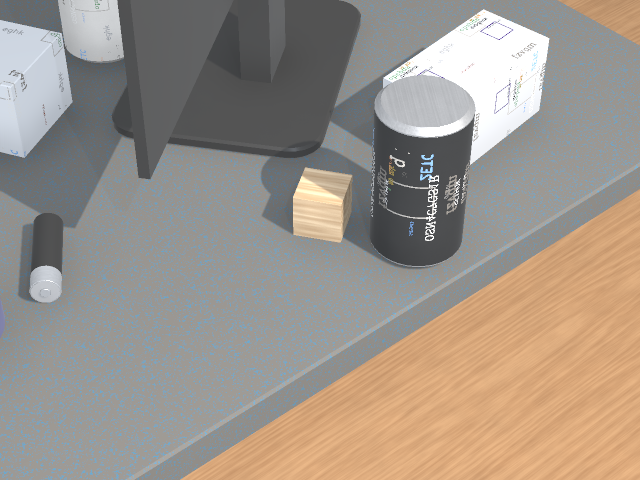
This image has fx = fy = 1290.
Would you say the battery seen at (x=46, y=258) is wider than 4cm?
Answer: no
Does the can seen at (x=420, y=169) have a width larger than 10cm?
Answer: no
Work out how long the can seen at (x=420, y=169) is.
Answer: 13.3cm
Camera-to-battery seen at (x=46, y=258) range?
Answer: 87.5cm
